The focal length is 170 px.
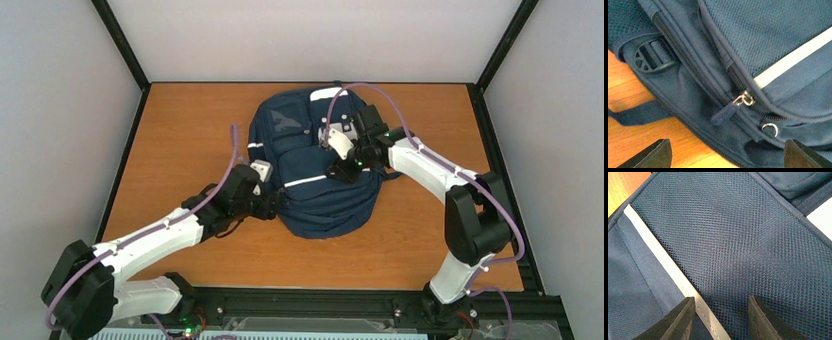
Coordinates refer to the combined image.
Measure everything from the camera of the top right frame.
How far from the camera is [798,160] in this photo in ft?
0.237

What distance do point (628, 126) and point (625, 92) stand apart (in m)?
0.039

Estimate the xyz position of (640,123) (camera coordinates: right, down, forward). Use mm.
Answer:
(-85, 42, 182)

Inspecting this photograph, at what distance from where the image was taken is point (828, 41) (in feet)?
0.460

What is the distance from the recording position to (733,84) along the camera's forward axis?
14.7cm

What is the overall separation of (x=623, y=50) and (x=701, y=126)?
108 millimetres

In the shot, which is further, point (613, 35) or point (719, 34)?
point (613, 35)

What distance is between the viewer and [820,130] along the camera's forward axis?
15.4cm

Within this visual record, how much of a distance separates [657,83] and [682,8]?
0.246 feet

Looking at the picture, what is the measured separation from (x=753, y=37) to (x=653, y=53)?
0.104m

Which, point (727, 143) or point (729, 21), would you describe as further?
point (727, 143)

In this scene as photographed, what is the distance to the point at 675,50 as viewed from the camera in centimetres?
17.0

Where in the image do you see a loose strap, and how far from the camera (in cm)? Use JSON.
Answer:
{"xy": [629, 114], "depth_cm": 18.3}

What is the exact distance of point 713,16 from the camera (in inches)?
4.99

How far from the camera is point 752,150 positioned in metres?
0.153

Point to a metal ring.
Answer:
(769, 129)

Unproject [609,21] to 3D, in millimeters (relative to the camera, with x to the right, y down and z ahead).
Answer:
(-108, -62, 172)

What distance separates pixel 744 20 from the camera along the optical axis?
0.129m

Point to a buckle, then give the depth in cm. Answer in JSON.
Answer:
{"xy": [650, 58], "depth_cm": 17.4}
